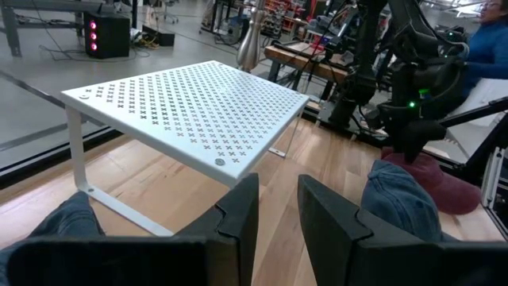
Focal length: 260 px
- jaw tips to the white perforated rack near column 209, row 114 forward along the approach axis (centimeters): 21.9
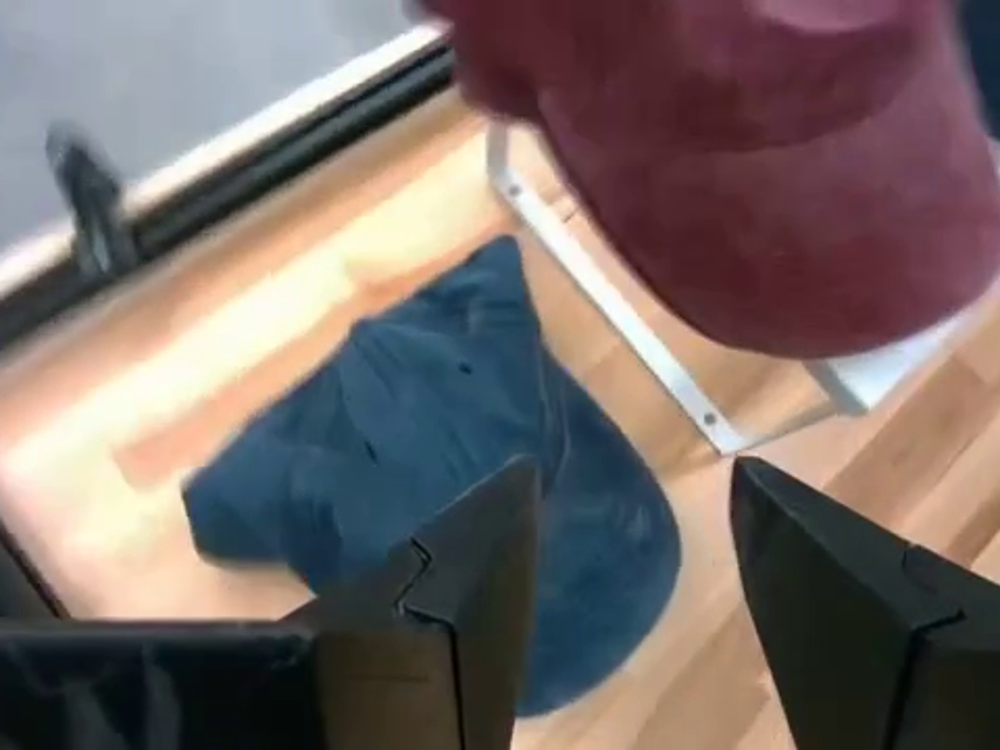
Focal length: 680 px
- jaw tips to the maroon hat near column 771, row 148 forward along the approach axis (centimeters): 13.7
